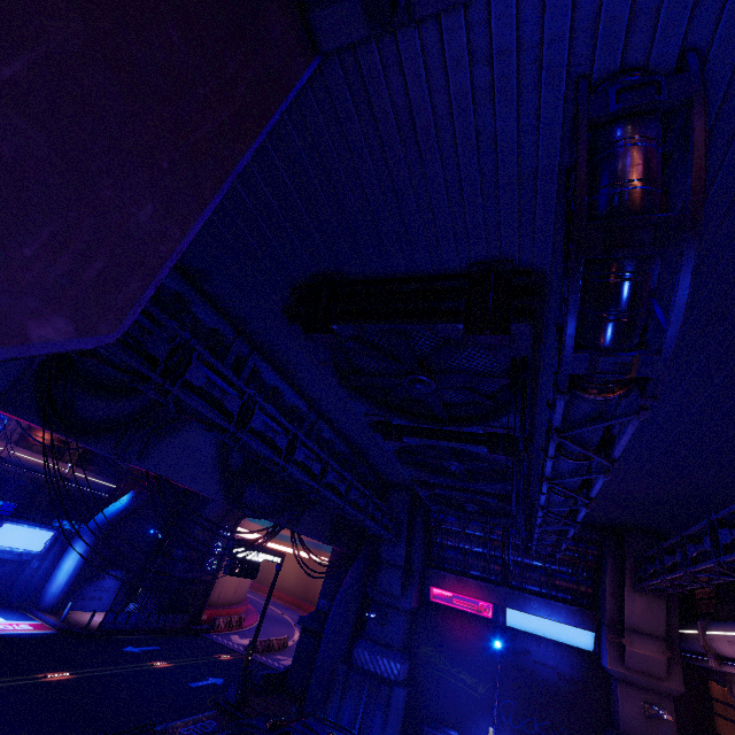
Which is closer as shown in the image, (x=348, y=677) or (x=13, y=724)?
(x=13, y=724)

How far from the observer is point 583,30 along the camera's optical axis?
3.89 metres

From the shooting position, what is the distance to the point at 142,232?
98.5 inches

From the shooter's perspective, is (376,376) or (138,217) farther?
(376,376)

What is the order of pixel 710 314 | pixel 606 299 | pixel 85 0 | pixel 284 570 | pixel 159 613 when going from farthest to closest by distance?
1. pixel 284 570
2. pixel 159 613
3. pixel 710 314
4. pixel 606 299
5. pixel 85 0

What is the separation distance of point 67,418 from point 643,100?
11627mm

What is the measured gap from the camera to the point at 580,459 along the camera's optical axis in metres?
6.77

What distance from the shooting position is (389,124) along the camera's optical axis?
5180mm

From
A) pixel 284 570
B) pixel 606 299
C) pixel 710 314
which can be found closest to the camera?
pixel 606 299

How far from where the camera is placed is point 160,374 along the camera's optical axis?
7.70 metres

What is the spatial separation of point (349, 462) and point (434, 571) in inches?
447

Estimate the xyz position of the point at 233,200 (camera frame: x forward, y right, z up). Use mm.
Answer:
(7055, -2568, 3208)

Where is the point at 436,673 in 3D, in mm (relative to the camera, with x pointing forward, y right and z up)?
(22188, 4195, -18478)

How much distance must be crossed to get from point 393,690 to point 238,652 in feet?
50.9

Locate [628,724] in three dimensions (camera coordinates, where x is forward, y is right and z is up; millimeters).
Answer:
(16719, 11886, -16222)

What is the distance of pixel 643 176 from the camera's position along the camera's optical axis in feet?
12.2

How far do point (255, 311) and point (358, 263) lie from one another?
156 inches

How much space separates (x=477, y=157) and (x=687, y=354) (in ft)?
19.9

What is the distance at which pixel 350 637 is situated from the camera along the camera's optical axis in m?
22.8

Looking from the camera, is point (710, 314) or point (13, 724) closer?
point (710, 314)

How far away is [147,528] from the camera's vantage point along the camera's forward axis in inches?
1224

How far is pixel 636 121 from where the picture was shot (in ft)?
12.5

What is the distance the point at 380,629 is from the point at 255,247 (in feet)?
75.5
